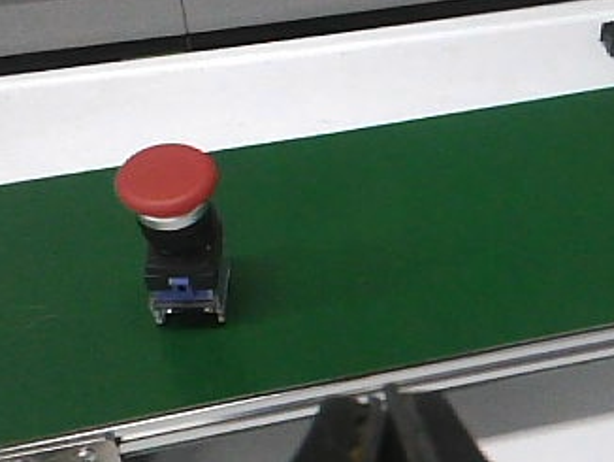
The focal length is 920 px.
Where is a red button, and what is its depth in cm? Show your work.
Pixel: (164, 180)
Opposite edges: (115, 181), (217, 181)
Apparent size = 217 - 115 = 102 px
True size ~ 3.6 cm
Depth = focal length * true size / apparent size = 920 * 3.6 / 102 = 32.5 cm
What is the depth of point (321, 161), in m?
0.461
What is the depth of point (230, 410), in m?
0.371
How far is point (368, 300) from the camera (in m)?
0.401
